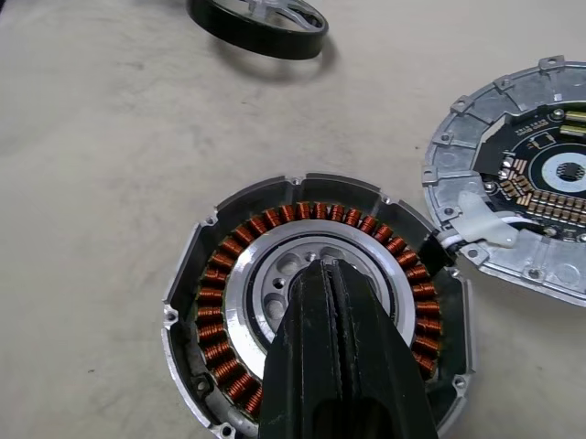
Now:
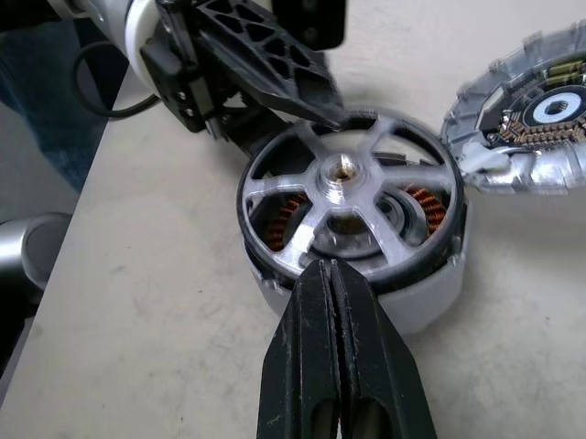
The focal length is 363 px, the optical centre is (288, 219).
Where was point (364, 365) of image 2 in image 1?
on the gripper
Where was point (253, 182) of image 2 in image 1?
moved
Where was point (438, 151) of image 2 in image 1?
moved
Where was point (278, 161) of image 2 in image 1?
moved
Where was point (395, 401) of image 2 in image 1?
on the gripper
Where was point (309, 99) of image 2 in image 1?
moved
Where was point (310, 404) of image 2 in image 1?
on the gripper
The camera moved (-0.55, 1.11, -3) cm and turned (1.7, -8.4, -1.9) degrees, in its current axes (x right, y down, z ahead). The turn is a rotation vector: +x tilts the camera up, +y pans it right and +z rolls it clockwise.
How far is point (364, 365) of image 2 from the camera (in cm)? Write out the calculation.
Match in image 1: it moves with the camera, so can't triangulate
Estimated depth ~ 5.9 cm
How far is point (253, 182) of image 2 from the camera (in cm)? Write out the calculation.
Match in image 1: it moved, so can't triangulate
Estimated depth ~ 11.0 cm
